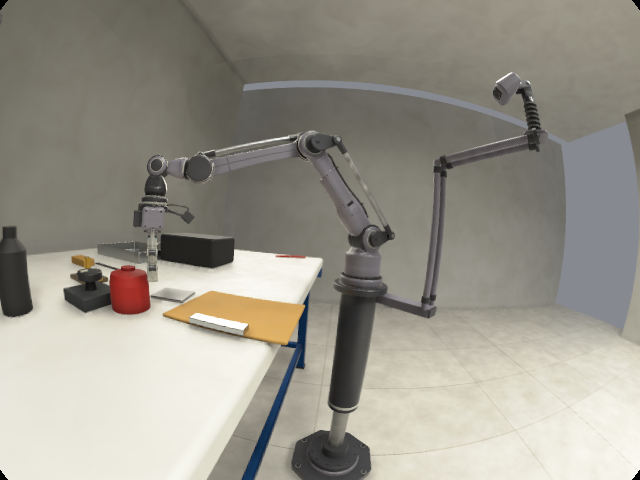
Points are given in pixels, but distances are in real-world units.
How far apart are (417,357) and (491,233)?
7.946 ft

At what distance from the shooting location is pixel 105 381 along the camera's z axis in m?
0.17

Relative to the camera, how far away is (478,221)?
3.01 metres

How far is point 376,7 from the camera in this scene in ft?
4.61

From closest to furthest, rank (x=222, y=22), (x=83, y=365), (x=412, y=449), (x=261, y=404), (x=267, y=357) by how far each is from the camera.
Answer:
(x=83, y=365)
(x=267, y=357)
(x=412, y=449)
(x=261, y=404)
(x=222, y=22)

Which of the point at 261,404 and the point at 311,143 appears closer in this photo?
the point at 311,143

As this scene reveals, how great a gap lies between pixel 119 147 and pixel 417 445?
2644 mm

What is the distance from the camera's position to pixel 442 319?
2728 millimetres

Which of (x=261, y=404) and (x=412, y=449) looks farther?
(x=261, y=404)

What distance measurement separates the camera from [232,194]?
331.4cm

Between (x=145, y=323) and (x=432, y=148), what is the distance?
3644 millimetres

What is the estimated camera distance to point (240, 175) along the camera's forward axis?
129.54 inches

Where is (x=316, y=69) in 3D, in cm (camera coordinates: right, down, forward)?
(-4.7, -227.4, 260.2)

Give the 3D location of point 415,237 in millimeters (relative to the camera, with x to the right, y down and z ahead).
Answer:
(1324, -35, 3111)

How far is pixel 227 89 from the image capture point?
2.55 metres

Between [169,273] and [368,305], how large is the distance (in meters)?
0.71

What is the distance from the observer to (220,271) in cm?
91.2

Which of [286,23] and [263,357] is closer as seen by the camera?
[263,357]

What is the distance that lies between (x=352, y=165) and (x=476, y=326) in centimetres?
293.5

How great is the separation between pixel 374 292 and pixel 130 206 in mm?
1850

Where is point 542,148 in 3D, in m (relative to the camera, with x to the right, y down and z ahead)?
(4.130, -1.698, 2.783)

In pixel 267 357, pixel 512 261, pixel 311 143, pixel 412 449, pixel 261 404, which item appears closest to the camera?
pixel 267 357

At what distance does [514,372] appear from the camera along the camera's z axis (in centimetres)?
131.3
